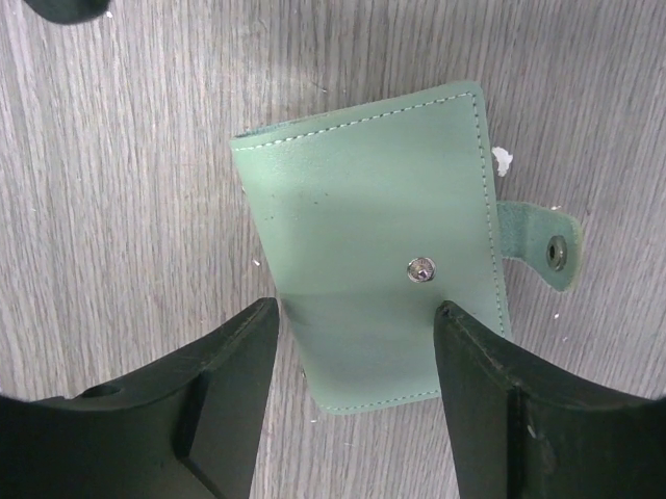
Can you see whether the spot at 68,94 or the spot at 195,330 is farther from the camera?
spot at 195,330

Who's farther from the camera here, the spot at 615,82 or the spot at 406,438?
spot at 406,438

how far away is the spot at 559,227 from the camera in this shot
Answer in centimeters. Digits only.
12.6

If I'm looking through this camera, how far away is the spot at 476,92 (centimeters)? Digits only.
12.0

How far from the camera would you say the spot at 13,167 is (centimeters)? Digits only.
16.4

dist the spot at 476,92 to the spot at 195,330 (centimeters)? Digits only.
13.5

